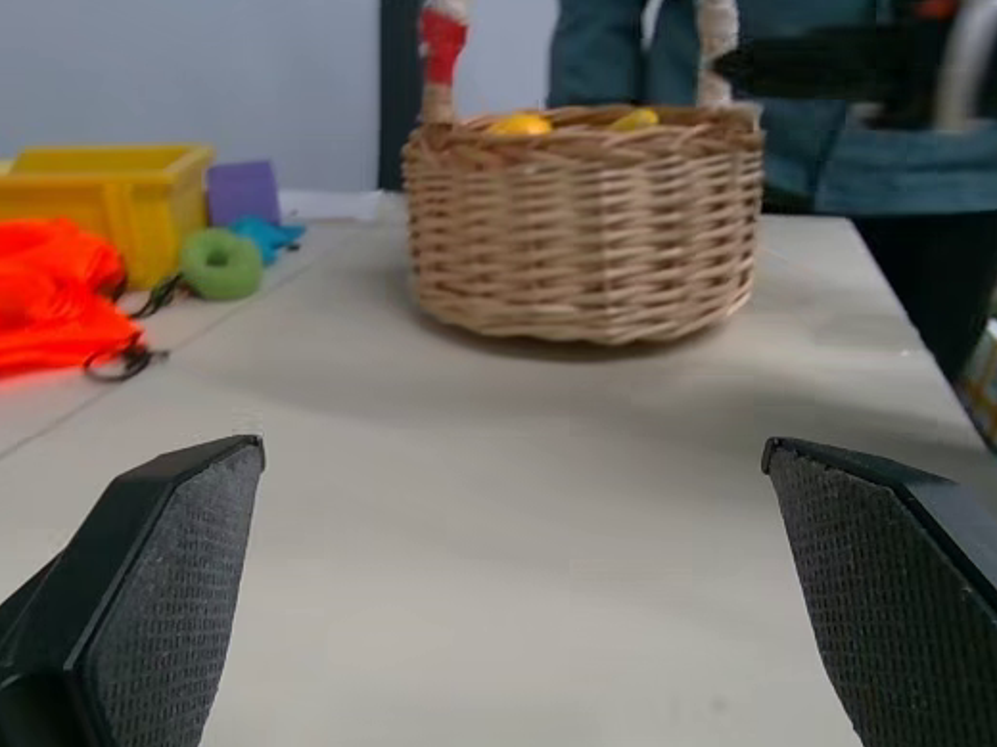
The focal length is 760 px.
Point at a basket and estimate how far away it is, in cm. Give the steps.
Location: (585, 232)
Edge pixels: (405, 169), (762, 137)
Apparent size = √((762 - 405)² + (169 - 137)²) = 358 px
Physical size ≈ 17.9 cm
Depth = focal length · physical size / apparent size = 760 · 17.9 / 358 = 38.0 cm
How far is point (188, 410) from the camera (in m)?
0.342
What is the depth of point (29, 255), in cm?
43.3
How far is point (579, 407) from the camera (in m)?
0.334
